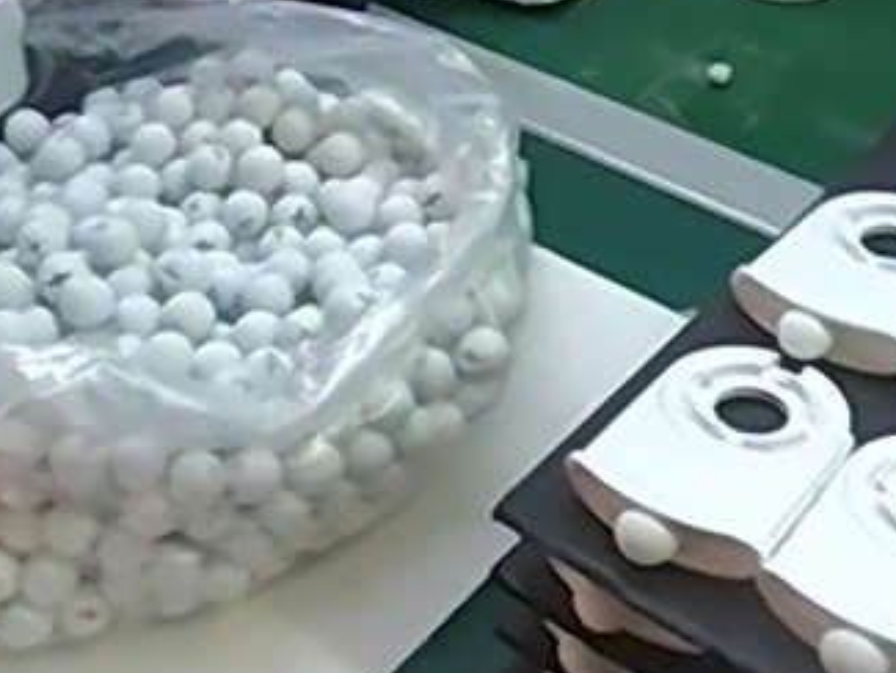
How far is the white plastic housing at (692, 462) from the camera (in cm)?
42.9
